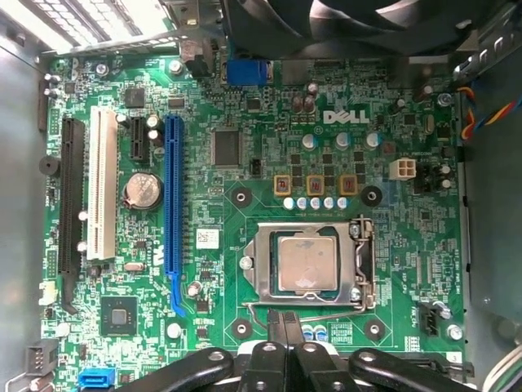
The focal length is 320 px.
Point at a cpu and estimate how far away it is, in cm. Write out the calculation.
Position in the image: (307, 261)
Edges: (278, 265), (336, 265)
Apparent size = 336 - 278 = 58 px
Real size ≈ 3.2 cm
Distance from the camera = focal length × real size / apparent size = 320 × 3.2 / 58 = 17.7 cm
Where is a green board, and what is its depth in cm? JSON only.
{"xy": [268, 114], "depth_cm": 19.0}
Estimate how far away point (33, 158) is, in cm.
19.2
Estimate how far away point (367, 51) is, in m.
0.137
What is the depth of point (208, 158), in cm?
19.0
